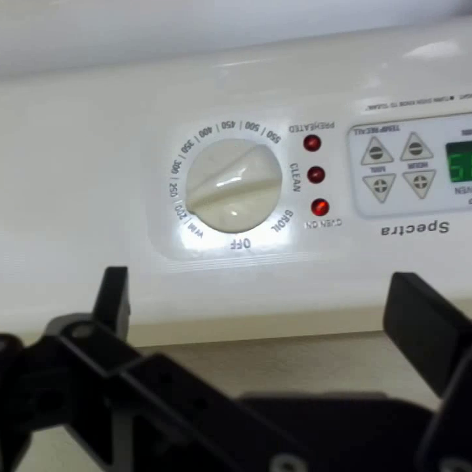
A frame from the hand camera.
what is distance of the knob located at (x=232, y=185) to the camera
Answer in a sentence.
In camera coordinates, the knob located at (x=232, y=185) has a depth of 258 mm.
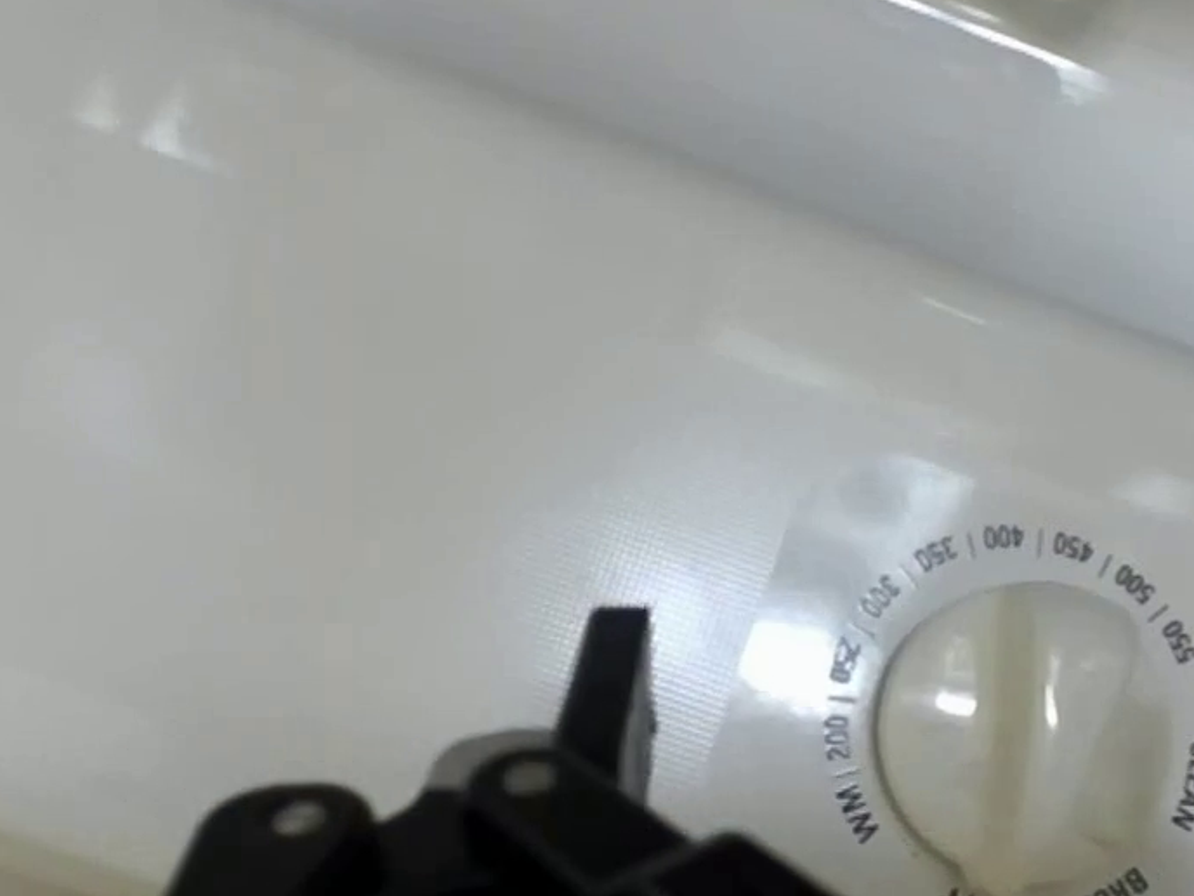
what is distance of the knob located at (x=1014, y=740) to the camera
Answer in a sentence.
In camera coordinates, the knob located at (x=1014, y=740) has a depth of 214 mm.
